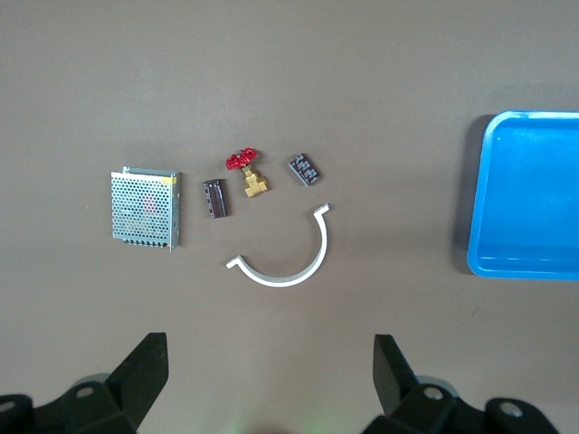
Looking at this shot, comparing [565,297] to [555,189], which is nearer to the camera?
[555,189]

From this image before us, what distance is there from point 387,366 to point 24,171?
2.301 feet

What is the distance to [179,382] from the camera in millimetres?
679

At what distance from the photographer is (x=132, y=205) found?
0.573 meters

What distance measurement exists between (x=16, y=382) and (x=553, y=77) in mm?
1103

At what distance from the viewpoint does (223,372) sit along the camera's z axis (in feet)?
2.196

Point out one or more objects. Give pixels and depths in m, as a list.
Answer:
- capacitor (216, 198): 0.574 m

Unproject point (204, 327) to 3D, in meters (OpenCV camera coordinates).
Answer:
(-0.164, 0.199, 0.650)

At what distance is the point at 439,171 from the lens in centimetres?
56.9

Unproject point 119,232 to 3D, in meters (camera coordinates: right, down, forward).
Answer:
(-0.291, 0.020, 0.589)

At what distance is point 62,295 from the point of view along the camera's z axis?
0.649m

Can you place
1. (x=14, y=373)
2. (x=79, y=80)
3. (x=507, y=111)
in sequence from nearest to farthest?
(x=507, y=111) → (x=79, y=80) → (x=14, y=373)

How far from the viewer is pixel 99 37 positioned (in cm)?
54.8

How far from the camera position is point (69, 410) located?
0.096 meters

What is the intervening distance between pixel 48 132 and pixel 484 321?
0.824 meters

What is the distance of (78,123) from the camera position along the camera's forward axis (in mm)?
579

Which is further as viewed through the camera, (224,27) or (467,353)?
(467,353)

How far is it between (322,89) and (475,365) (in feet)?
1.855
